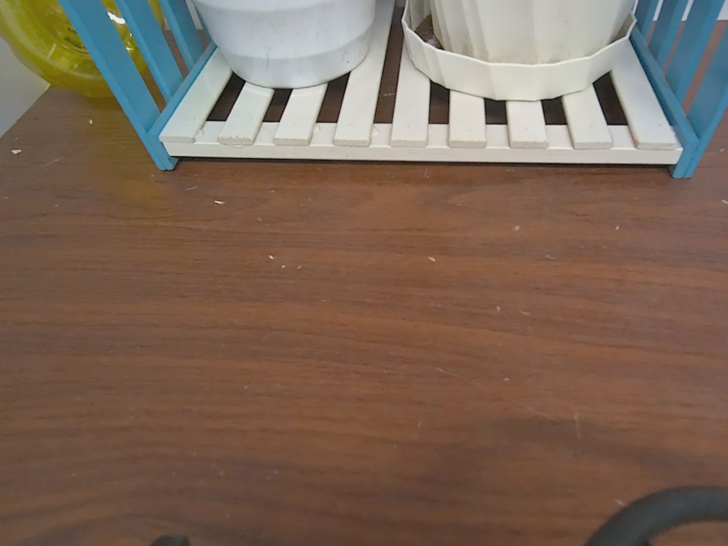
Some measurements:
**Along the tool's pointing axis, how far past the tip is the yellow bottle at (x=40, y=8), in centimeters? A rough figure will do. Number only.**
25

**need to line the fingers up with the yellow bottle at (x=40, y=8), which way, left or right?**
left

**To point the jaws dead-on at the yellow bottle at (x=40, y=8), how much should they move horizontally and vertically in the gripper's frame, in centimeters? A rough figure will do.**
left: 22, up: 11

